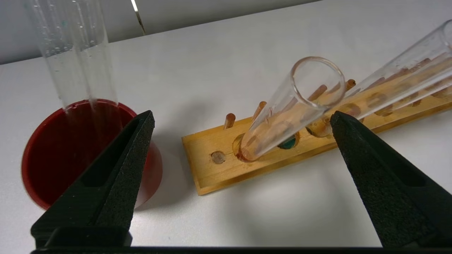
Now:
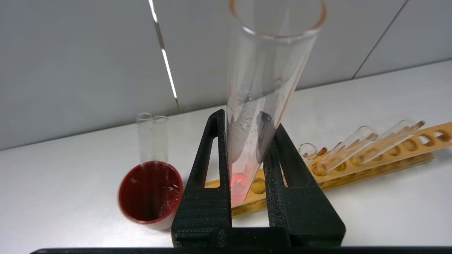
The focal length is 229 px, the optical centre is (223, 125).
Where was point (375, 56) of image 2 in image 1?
out of view
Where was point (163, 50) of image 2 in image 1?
out of view
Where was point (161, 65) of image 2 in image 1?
out of view
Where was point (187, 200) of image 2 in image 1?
on the gripper
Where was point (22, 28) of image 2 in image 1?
out of view
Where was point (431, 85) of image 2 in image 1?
out of view
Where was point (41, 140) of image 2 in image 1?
out of view
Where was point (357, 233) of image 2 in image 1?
hidden
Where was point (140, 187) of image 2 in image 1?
[72, 148]
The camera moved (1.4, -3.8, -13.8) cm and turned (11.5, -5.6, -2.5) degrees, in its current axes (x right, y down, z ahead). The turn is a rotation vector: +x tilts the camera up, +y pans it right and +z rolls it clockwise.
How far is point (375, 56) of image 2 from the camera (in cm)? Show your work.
Same point in image 1: out of view, so can't triangulate
Estimated depth: about 47.7 cm
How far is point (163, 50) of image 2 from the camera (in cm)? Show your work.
Same point in image 1: out of view, so can't triangulate
Estimated depth: about 34.3 cm
